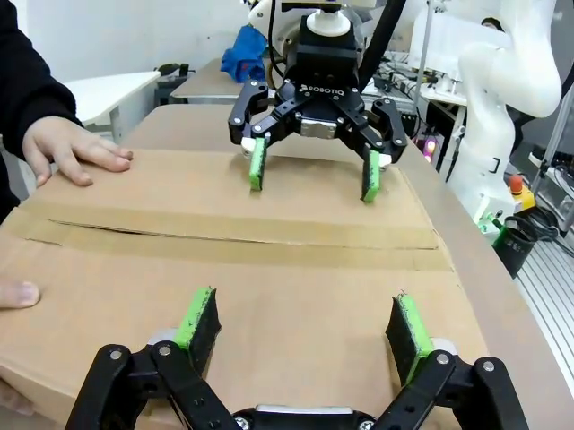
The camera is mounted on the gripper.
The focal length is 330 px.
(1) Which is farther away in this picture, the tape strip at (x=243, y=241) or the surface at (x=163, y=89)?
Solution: the surface at (x=163, y=89)
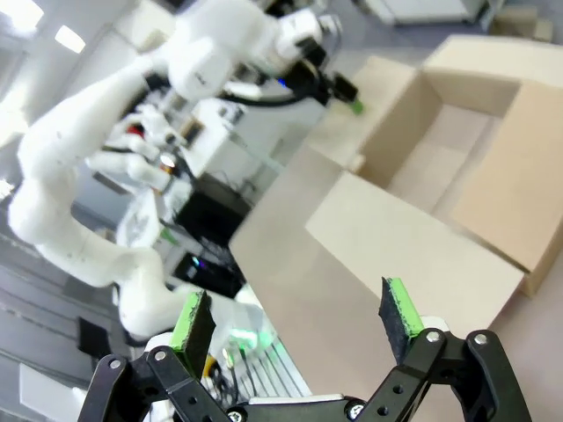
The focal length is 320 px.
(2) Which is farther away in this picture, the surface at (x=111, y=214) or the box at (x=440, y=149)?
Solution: the surface at (x=111, y=214)
